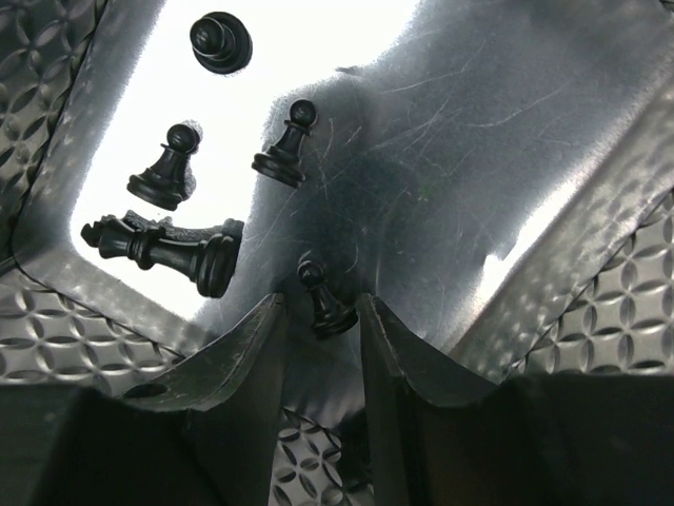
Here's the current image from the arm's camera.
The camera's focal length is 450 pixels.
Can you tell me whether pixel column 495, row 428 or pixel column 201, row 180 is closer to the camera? Pixel column 495, row 428.
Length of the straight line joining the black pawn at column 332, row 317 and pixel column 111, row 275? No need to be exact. 7 cm.
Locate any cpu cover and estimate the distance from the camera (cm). Cpu cover not found.
